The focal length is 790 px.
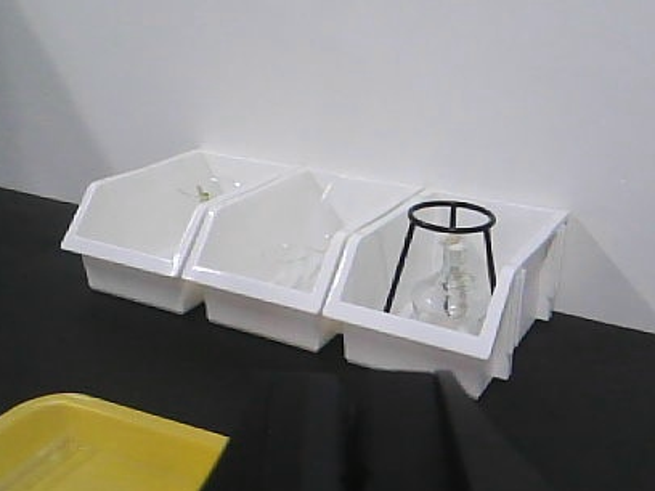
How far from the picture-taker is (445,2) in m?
0.801

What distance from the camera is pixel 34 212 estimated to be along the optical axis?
44.13 inches

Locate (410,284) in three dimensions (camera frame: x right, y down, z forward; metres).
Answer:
(0.079, 0.038, 0.757)

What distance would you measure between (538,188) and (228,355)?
357 mm

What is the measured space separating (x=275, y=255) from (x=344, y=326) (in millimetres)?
198

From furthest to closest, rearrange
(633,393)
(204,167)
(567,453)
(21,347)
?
(204,167)
(21,347)
(633,393)
(567,453)

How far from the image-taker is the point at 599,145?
0.771 metres

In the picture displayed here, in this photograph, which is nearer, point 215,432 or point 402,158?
point 215,432

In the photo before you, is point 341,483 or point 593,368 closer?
point 341,483

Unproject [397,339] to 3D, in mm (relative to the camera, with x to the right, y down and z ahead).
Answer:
(60, 81, 686)

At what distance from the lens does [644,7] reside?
71.3 cm

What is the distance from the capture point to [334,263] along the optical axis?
2.361ft

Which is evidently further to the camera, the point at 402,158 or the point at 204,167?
the point at 204,167

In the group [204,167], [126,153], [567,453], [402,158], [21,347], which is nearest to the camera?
[567,453]

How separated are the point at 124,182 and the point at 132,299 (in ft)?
0.455

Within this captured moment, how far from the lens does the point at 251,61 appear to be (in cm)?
94.0

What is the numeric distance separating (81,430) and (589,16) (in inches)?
22.60

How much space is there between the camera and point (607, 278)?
31.91 inches

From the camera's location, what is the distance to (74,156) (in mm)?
1136

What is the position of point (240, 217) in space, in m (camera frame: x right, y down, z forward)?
(-0.091, -0.029, 0.826)

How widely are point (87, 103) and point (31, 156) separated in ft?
0.503

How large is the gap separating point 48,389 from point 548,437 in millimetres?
417

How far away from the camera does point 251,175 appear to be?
3.187ft
